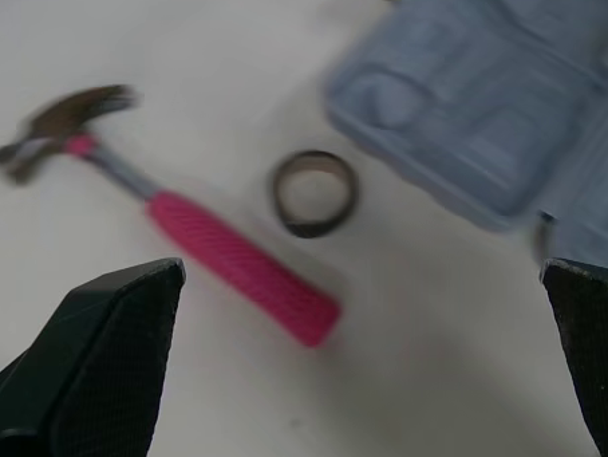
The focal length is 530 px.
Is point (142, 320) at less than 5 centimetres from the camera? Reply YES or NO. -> NO.
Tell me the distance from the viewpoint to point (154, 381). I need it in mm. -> ~86 millimetres.
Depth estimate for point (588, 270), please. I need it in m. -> ~0.090 metres.
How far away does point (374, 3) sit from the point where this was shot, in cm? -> ~30.5 centimetres.
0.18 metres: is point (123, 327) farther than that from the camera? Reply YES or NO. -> NO.
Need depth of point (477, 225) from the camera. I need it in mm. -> ~247 millimetres.
